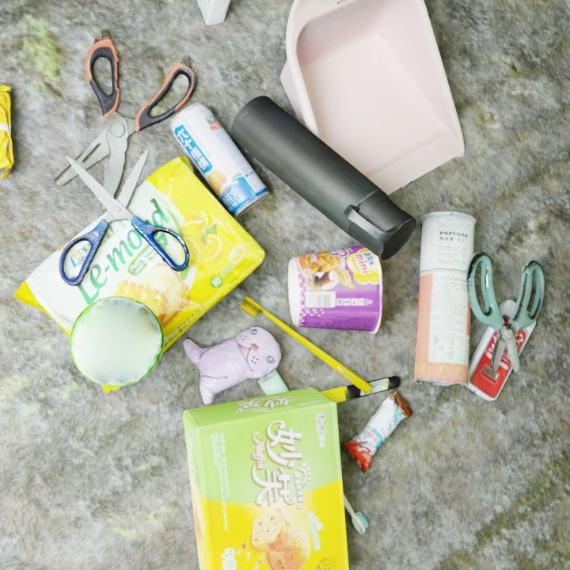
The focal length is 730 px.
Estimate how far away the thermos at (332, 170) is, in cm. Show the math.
Edge pixels: (240, 110), (403, 243)
Physical span parallel to the image plane ≈ 24.2 cm
Apparent span = √((403 - 240)² + (243 - 110)²) = 210 px
Depth = focal length × physical span / apparent span = 730 × 24.2 / 210 = 84.1 cm
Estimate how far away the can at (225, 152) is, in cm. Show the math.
Edge pixels: (182, 110), (251, 205)
Physical span parallel to the image plane ≈ 14.0 cm
Apparent span = √((251 - 182)² + (205 - 110)²) = 117 px
Depth = focal length × physical span / apparent span = 730 × 14.0 / 117 = 87.4 cm
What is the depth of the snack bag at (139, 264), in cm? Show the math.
Edge pixels: (68, 336), (222, 204)
Physical span parallel to the image plane ≈ 22.7 cm
Apparent span = √((222 - 68)² + (336 - 204)²) = 203 px
Depth = focal length × physical span / apparent span = 730 × 22.7 / 203 = 81.6 cm
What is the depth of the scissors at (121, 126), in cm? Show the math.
Edge pixels: (104, 29), (65, 184)
Physical span parallel to the image plane ≈ 18.9 cm
Apparent span = √((104 - 65)² + (184 - 29)²) = 160 px
Depth = focal length × physical span / apparent span = 730 × 18.9 / 160 = 86.2 cm
